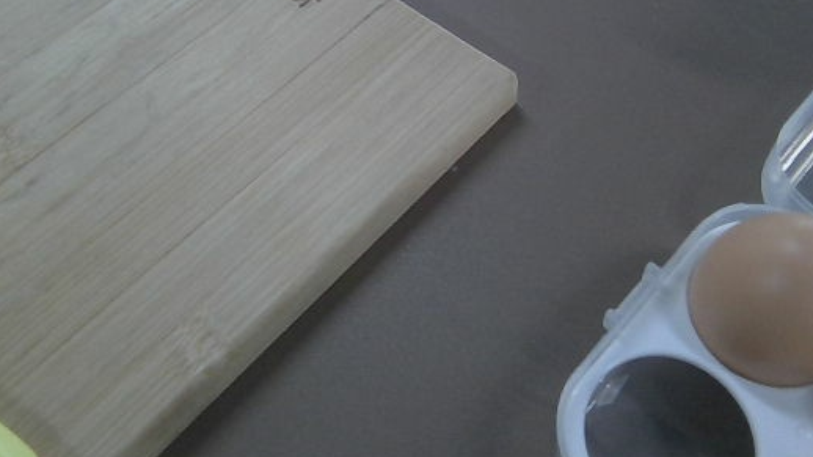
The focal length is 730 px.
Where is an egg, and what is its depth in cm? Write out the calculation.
Pixel: (779, 289)
Opposite edges: (781, 212), (781, 385)
Apparent span = 385 - 212 = 173 px
True span ≈ 4.4 cm
Distance from the camera = focal length · true span / apparent span = 730 · 4.4 / 173 = 18.6 cm
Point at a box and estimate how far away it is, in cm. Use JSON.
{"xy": [678, 446], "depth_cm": 20.9}
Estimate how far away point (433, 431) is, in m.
0.218
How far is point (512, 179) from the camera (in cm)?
26.3
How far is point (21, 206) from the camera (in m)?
0.249
